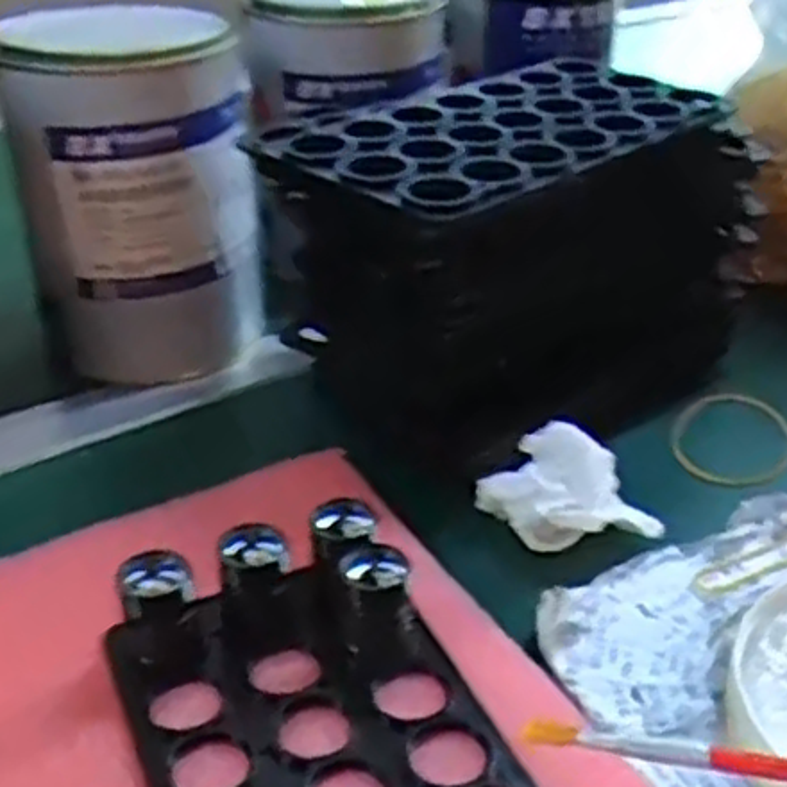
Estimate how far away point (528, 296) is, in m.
0.431
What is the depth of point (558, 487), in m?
0.406
